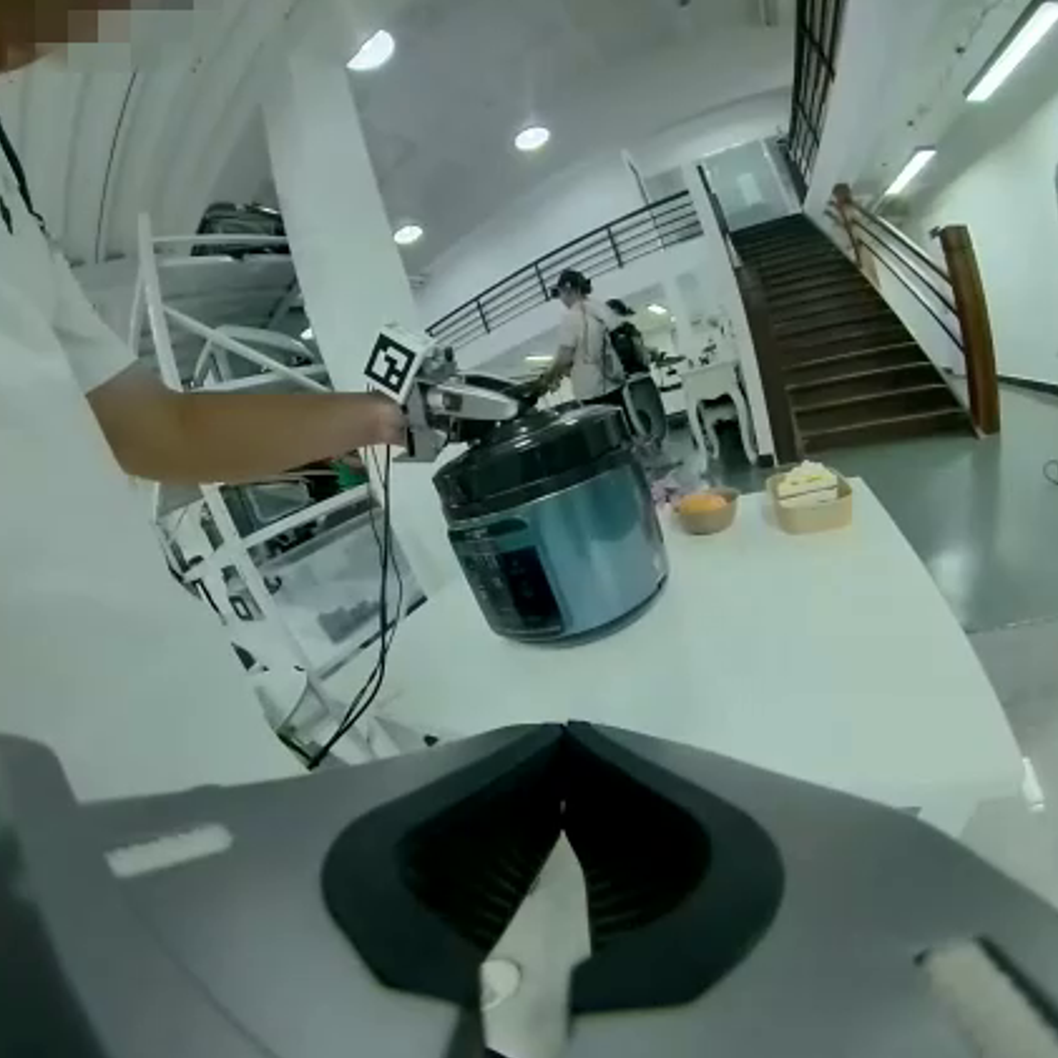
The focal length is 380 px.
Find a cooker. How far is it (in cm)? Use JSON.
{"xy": [551, 546], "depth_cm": 36.4}
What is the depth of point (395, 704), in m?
0.450
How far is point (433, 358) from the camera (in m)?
0.398
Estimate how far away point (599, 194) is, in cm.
503.6
